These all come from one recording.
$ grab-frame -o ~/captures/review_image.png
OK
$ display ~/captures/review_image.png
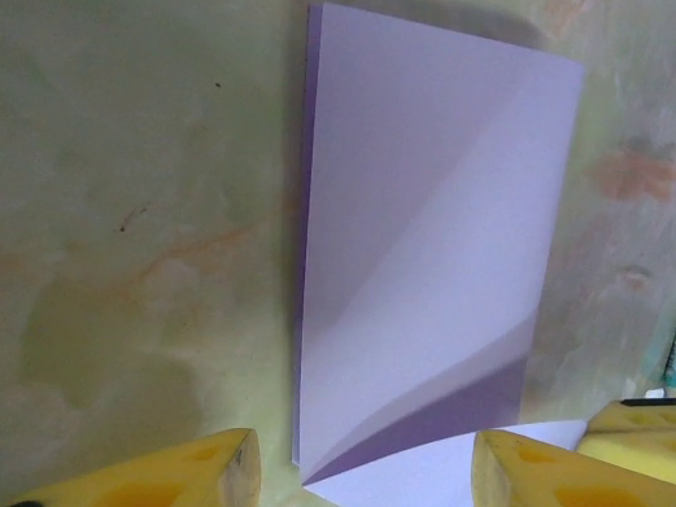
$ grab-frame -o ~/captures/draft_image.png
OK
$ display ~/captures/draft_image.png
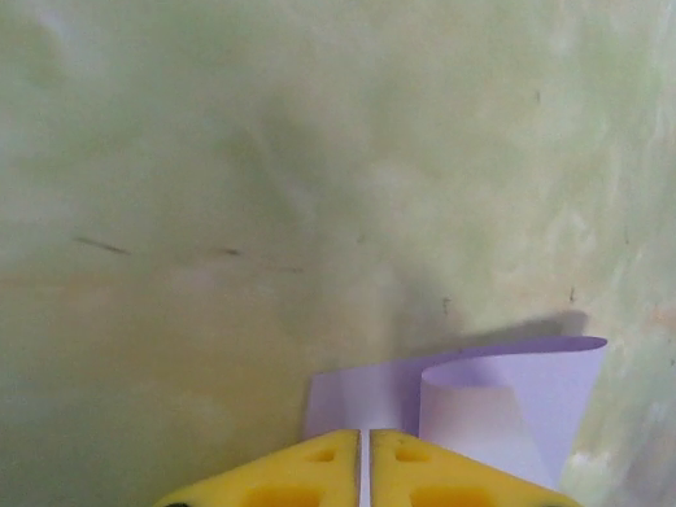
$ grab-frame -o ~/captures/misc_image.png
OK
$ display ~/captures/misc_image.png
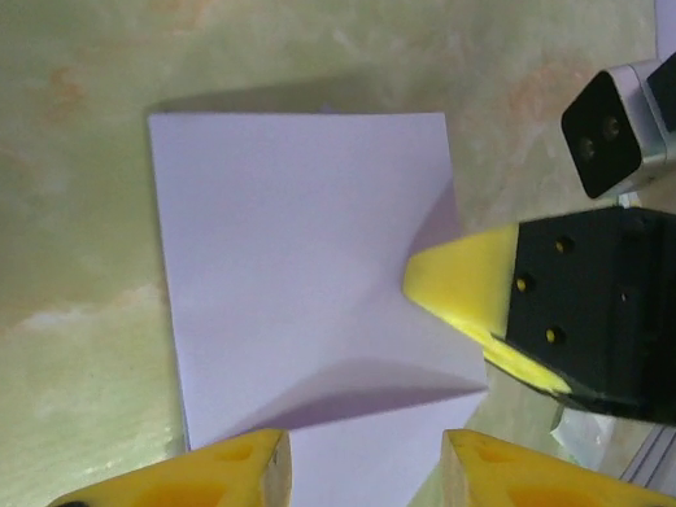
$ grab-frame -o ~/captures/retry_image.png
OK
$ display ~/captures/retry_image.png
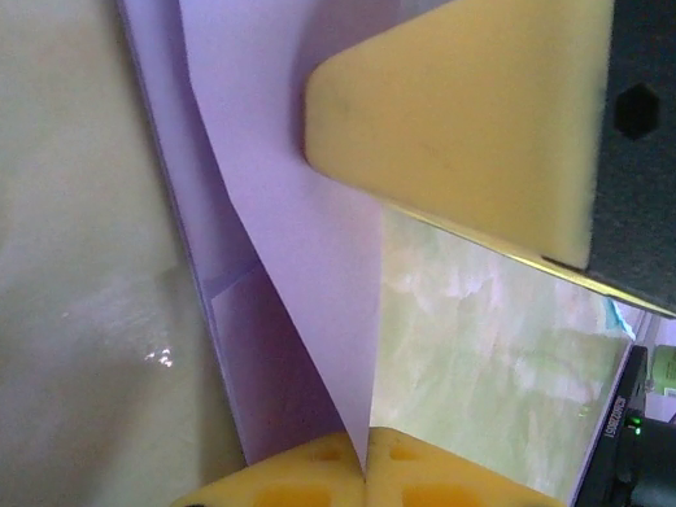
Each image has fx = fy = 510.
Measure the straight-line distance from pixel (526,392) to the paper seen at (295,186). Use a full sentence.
Taking depth into account, pixel (526,392) and the paper seen at (295,186) are 15.4 centimetres apart.
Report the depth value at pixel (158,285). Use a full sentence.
In this image, the depth of pixel (158,285) is roughly 6.7 centimetres.
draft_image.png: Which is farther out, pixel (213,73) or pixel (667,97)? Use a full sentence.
Of pixel (213,73) and pixel (667,97), the one sitting further away is pixel (667,97).
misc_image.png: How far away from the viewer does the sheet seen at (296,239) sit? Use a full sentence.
The depth at the sheet seen at (296,239) is 16.5 centimetres.
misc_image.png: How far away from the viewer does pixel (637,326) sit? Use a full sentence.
Seen from the camera, pixel (637,326) lies at a depth of 15.1 centimetres.
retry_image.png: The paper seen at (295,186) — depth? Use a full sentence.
The z-distance from the camera to the paper seen at (295,186) is 7.6 centimetres.
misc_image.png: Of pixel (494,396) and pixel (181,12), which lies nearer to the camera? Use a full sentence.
Pixel (494,396) and pixel (181,12) differ in depth, and the closer of them is pixel (181,12).
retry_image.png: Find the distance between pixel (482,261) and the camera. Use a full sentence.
The estimated depth of pixel (482,261) from the camera is 14.8 centimetres.
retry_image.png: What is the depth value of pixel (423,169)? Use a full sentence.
Pixel (423,169) is at a depth of 6.4 centimetres.
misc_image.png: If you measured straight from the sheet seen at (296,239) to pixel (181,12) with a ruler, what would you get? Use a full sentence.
The Euclidean distance from the sheet seen at (296,239) to pixel (181,12) measures 7.7 centimetres.
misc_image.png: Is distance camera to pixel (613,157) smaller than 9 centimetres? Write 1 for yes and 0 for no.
0
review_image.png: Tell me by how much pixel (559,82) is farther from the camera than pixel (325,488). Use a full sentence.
Pixel (559,82) is farther from the camera than pixel (325,488) by 3.1 centimetres.
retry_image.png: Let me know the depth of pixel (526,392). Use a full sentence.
The depth at pixel (526,392) is 19.2 centimetres.
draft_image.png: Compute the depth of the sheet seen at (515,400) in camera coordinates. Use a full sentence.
The sheet seen at (515,400) has a depth from the camera of 12.3 centimetres.
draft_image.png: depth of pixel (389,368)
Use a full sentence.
Judging by eye, pixel (389,368) is 10.1 centimetres from the camera.
